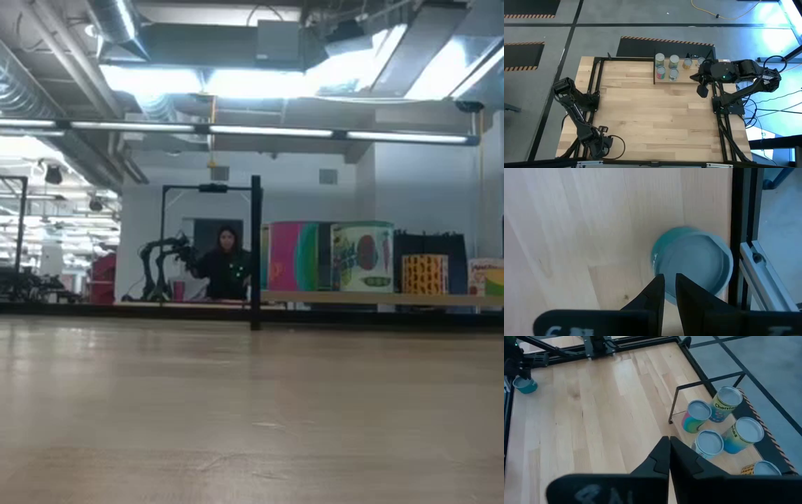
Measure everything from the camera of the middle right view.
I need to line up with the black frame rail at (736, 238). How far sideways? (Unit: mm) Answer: Right 74 mm.
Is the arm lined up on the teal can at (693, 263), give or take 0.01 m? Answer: No.
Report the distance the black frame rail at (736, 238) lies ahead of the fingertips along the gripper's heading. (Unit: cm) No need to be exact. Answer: 5 cm.
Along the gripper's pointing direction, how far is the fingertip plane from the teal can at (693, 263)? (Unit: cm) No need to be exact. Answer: 3 cm.
